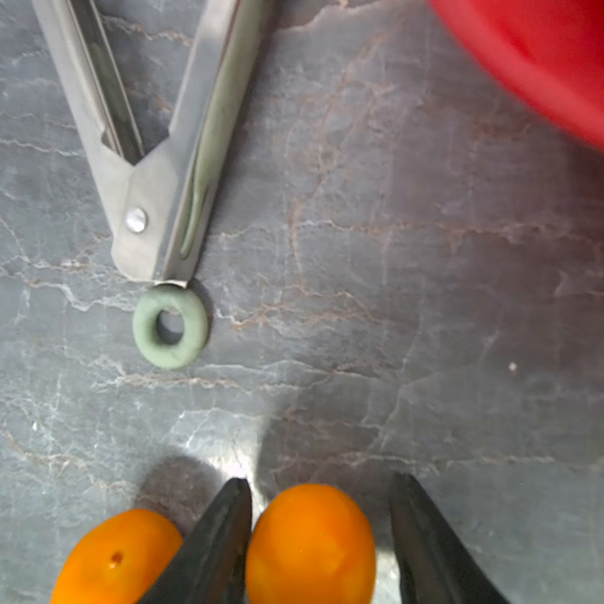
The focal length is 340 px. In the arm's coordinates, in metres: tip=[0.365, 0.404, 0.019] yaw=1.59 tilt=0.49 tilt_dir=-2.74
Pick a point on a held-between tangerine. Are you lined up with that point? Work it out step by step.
Held-between tangerine: pixel (311, 544)
Where the gripper would land: (315, 493)
Gap right in the image: about 0.002 m
Gap up in the image: about -0.003 m
Image right, in the arm's axes = (cos(yaw), sin(yaw)) = (cos(1.59), sin(1.59)) = (-0.019, 1.000)
Image up, in the arm's axes = (-sin(yaw), cos(yaw)) = (-1.000, -0.019)
Move = gap right * image right + gap up * image up = 0.002 * (-0.019, 1.000) + (-0.003) * (-1.000, -0.019) = (0.003, 0.002) m
Goal = tip + move = (0.365, 0.404) + (0.003, 0.002) = (0.368, 0.406) m
Length of the move = sqrt(0.003^2 + 0.002^2) = 0.004 m
Lined up (within 0.02 m)? 0.004 < 0.02, so yes
